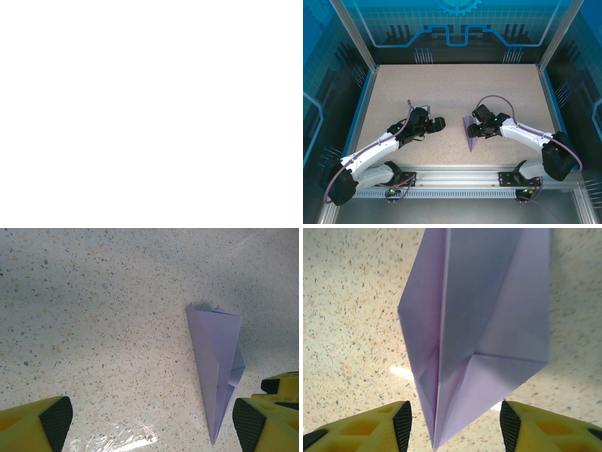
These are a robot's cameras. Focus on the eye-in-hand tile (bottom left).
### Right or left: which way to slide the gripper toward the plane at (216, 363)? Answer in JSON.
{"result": "right"}

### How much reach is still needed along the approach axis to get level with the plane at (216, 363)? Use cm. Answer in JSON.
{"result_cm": 13.3}

